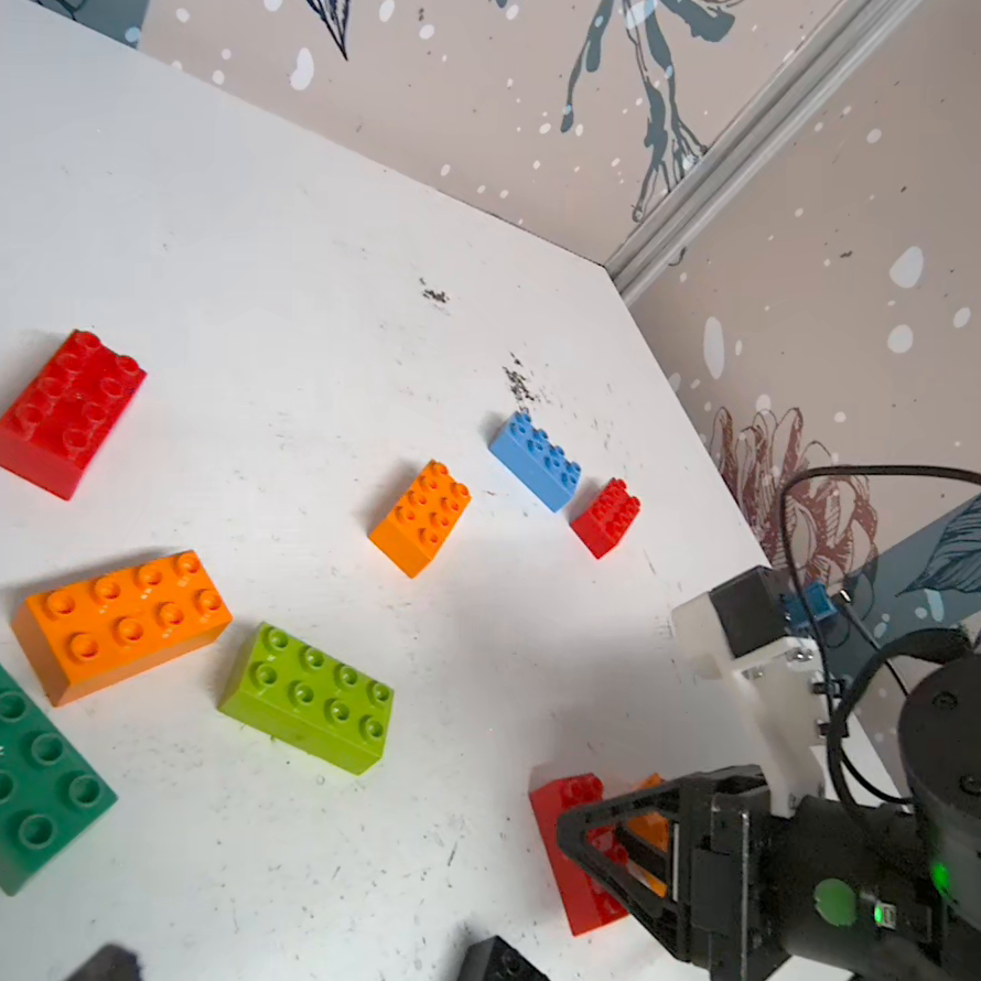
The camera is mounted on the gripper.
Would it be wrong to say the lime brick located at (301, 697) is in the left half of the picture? no
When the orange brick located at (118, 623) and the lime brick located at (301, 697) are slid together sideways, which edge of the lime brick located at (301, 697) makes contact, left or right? left
